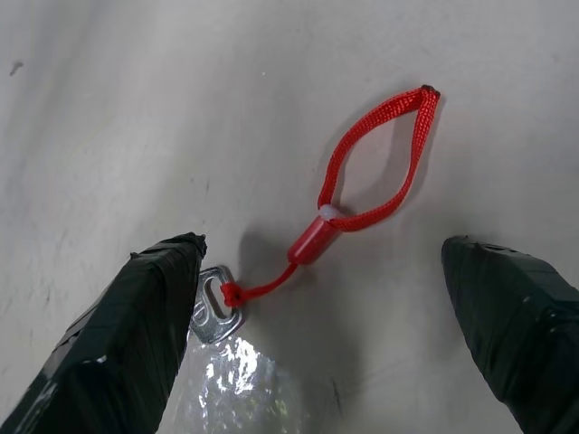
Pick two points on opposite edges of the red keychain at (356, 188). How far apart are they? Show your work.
Actual size ≈ 7.6 cm
Endpoints: (275, 288), (436, 91)
Apparent size = √((436 - 275)² + (288 - 91)²) = 254 px
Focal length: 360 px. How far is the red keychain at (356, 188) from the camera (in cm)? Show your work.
Depth = focal length · actual size / apparent size = 360 · 7.6 / 254 = 10.8 cm
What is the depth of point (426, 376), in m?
0.093
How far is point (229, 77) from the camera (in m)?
0.140
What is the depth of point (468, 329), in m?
0.082
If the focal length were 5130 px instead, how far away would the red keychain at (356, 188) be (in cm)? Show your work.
Depth = focal length · actual size / apparent size = 5130 · 7.6 / 254 = 153.5 cm
